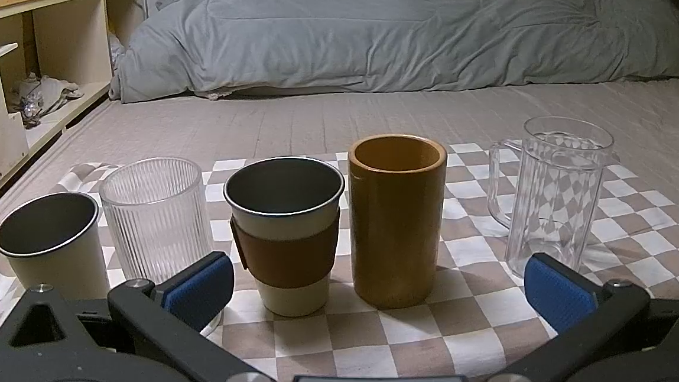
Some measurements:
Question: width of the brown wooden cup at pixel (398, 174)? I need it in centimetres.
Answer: 6.4 centimetres

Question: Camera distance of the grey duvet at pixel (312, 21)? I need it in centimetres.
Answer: 110.0 centimetres

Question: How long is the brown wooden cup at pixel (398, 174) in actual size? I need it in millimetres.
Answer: 133 millimetres

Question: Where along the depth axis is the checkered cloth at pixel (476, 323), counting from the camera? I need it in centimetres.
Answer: 31.0 centimetres

